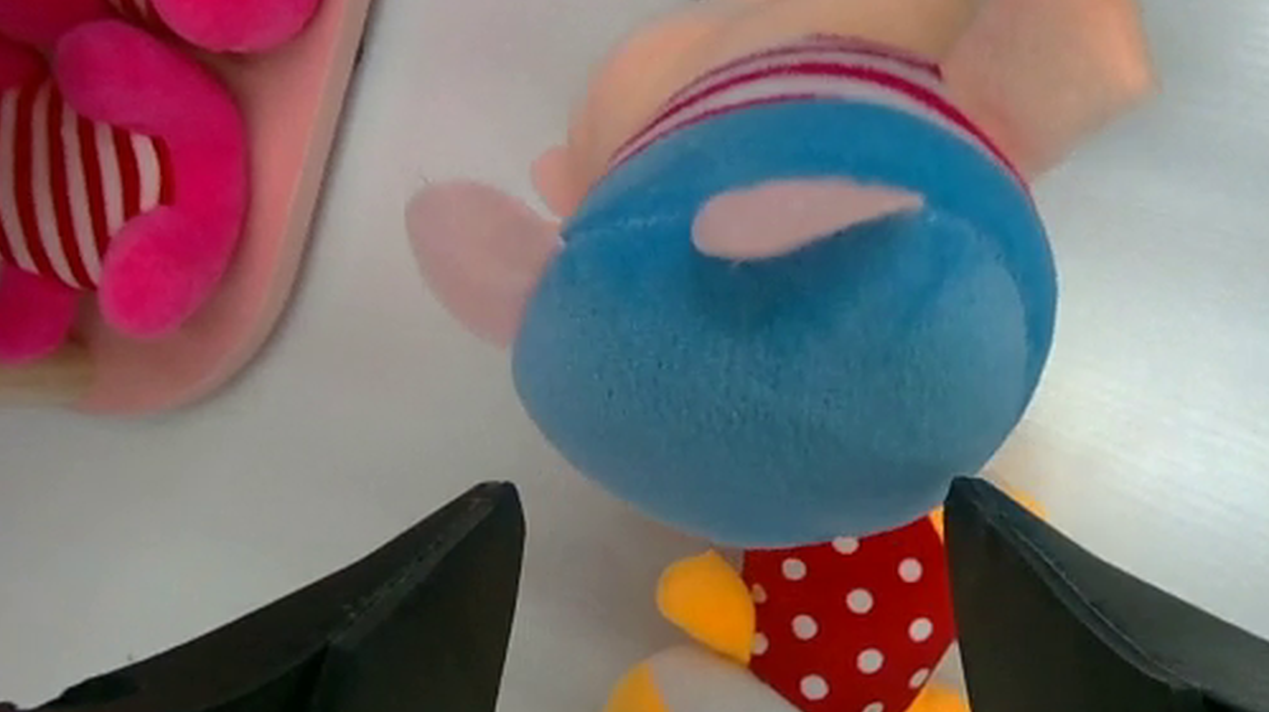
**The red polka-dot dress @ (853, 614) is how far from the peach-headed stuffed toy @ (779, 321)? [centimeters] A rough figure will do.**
It comes to 21 cm.

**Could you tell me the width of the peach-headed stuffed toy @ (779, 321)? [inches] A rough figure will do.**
About 4 in.

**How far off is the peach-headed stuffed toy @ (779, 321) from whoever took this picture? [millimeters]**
Depth: 136 mm.

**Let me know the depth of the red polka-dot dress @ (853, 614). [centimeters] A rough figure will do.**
The camera is 32 cm from the red polka-dot dress @ (853, 614).

